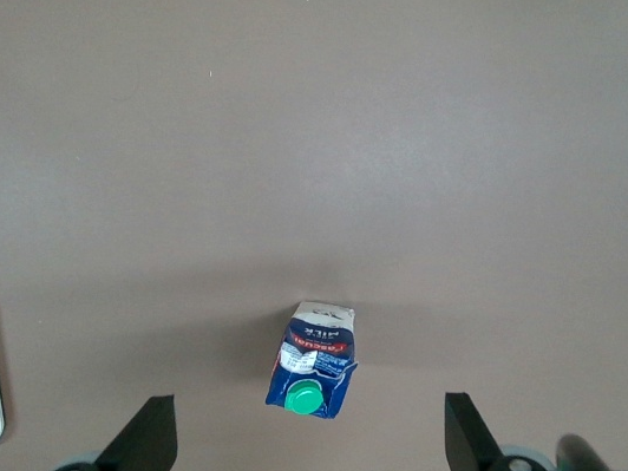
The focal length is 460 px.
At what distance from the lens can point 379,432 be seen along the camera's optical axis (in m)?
0.619

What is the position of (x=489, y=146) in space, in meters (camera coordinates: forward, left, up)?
(0.583, -0.229, 0.116)

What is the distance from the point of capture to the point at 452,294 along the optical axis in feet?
1.967

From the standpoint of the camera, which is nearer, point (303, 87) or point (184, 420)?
point (303, 87)

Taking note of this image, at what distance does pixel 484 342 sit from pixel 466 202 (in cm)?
19.1

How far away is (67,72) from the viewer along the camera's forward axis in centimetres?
59.7

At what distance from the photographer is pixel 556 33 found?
0.567m

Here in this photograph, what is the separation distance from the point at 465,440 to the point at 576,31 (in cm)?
62.4

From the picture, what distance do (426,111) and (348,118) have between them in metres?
0.101

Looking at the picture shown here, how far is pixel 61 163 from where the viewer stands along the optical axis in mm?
607

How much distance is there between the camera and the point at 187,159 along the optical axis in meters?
0.600

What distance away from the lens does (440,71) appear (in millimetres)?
578

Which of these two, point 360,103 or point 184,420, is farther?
point 184,420

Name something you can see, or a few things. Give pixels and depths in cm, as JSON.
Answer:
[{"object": "milk", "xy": [312, 364], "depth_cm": 41.0}]

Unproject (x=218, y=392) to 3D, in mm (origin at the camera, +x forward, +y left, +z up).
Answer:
(623, 127, -212)

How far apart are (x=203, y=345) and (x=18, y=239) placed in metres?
0.279

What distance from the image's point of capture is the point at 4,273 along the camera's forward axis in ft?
2.036
